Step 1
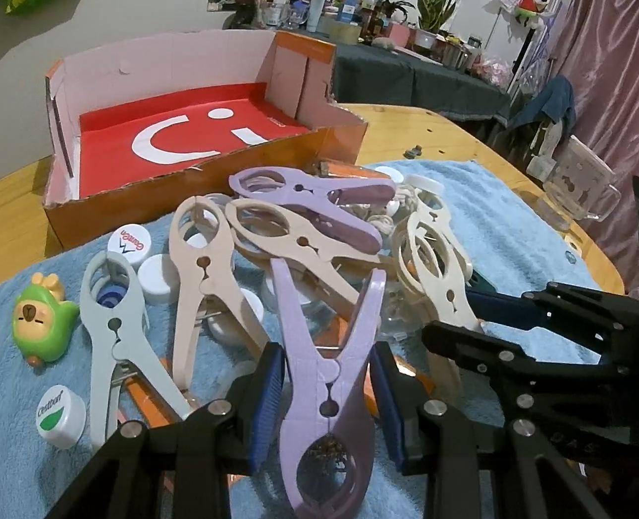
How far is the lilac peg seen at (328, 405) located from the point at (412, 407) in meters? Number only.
0.037

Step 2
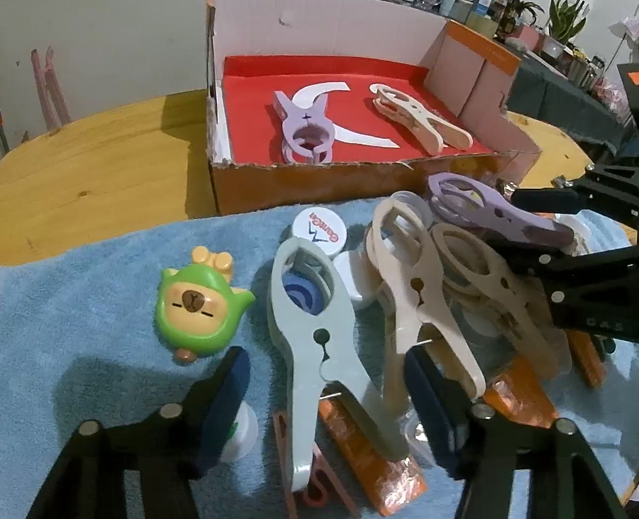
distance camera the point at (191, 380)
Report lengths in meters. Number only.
0.129

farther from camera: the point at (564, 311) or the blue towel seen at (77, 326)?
blue towel seen at (77, 326)

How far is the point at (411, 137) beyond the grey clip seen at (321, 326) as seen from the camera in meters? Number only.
0.133

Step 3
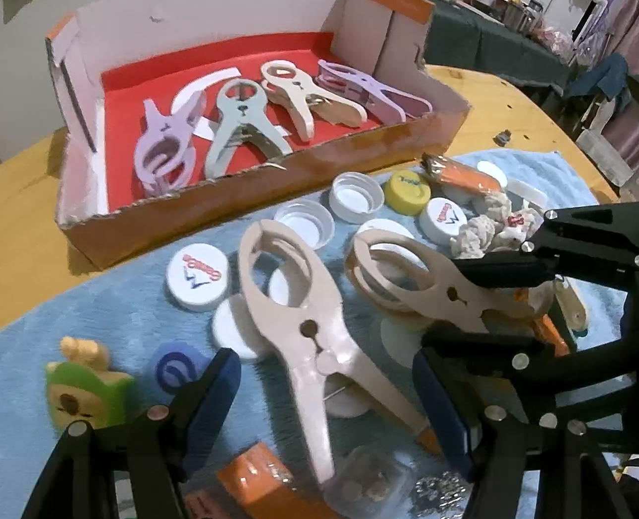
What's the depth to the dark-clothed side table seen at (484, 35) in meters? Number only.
0.562

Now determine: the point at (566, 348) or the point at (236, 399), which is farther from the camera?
point at (566, 348)

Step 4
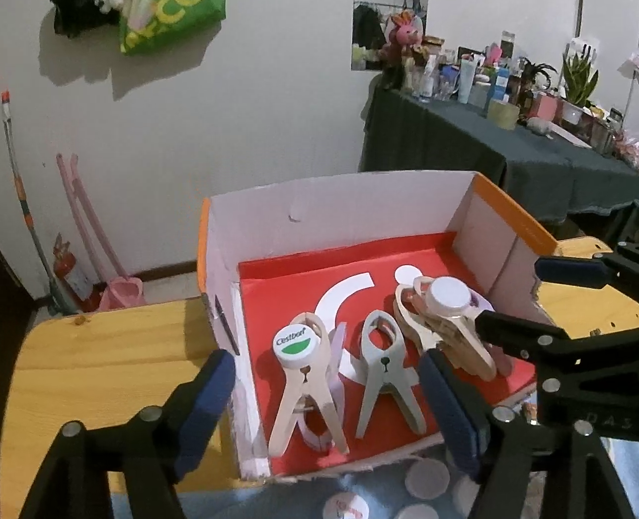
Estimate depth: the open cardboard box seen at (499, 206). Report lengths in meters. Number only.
0.266

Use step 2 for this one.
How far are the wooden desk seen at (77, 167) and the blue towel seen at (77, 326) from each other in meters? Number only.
0.164

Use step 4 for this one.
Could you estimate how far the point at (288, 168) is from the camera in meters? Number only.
1.135

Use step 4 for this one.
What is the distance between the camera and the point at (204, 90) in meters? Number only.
0.850

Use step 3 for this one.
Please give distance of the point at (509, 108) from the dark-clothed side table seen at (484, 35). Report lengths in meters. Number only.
0.455

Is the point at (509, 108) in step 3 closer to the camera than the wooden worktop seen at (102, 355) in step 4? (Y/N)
N

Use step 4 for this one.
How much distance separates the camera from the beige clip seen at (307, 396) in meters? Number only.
0.188

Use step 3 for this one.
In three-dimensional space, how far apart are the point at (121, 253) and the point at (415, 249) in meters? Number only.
0.152

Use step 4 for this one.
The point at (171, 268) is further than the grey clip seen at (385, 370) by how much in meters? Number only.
1.055

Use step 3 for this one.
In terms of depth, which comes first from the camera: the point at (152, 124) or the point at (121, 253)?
point at (121, 253)

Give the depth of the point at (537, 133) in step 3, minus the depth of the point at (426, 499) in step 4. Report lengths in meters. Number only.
0.176

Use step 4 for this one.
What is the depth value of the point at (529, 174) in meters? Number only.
0.540

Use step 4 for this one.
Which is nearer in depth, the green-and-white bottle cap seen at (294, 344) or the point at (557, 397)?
point at (557, 397)

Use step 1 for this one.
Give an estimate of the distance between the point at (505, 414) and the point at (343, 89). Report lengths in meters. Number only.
0.737

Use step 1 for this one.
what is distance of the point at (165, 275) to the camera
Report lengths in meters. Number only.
0.161

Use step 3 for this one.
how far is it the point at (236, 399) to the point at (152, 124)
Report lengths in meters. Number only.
0.176

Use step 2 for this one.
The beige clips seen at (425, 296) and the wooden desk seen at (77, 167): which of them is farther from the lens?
wooden desk

